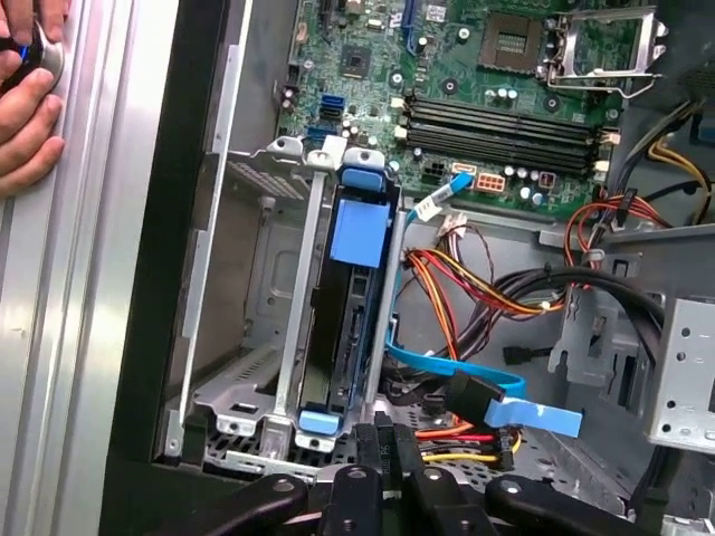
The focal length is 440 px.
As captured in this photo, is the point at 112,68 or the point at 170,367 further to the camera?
the point at 112,68

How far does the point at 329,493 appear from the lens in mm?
109

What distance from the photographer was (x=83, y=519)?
0.361m

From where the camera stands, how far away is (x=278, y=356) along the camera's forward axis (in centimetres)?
30.2

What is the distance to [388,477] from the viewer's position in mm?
126

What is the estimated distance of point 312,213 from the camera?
0.190 m

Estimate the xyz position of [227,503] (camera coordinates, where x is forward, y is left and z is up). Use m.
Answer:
(0.097, 0.029, -0.051)

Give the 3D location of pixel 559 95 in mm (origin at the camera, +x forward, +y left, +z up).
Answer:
(317, -146, 129)

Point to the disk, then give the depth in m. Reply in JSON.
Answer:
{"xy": [354, 293], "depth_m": 0.195}

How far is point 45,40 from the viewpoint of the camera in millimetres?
338

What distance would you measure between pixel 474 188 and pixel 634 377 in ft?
0.594

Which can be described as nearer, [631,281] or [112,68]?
[631,281]

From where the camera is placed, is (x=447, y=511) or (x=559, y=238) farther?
(x=559, y=238)

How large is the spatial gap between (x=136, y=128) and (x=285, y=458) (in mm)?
293

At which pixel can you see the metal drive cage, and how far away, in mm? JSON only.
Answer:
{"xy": [253, 335], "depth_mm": 344}

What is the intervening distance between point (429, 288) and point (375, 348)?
0.084 metres

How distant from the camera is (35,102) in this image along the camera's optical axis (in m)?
0.327

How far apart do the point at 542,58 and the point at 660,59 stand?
7.4cm

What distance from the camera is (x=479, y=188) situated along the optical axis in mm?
312
